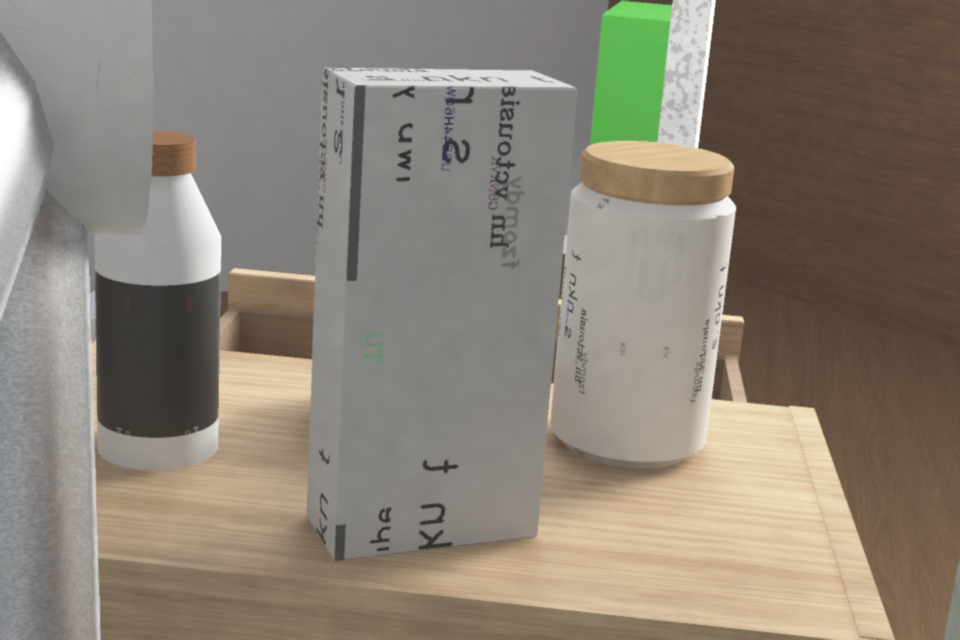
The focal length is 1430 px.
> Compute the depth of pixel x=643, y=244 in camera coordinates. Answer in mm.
607 millimetres
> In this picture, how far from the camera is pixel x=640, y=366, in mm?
623 millimetres
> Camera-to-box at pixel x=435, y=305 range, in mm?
522 millimetres
